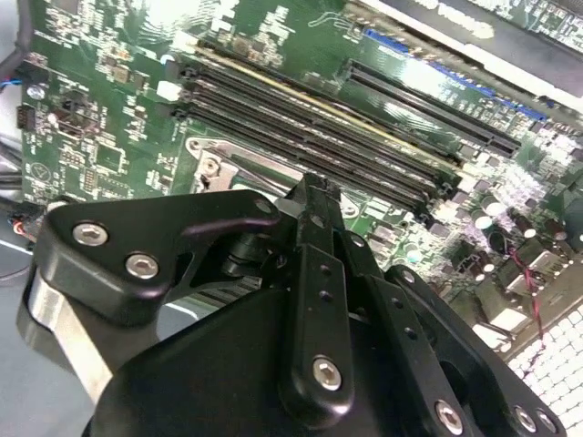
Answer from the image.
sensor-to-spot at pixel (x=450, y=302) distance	23.5 cm
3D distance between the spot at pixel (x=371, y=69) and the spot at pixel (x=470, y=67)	6.8 cm
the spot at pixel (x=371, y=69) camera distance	16.4 cm
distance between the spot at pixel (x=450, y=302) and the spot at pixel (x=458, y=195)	9.3 cm
